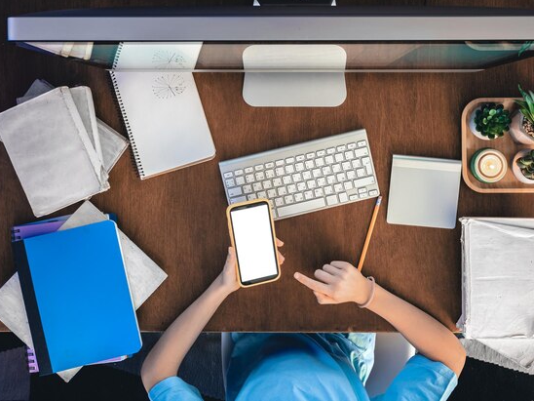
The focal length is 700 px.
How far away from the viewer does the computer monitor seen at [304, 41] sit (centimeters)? 92.7cm
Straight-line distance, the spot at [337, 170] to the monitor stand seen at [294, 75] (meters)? 0.185m
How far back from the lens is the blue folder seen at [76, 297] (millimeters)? 1215mm
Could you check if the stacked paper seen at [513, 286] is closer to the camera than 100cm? No
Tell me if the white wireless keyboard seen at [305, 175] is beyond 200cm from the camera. No
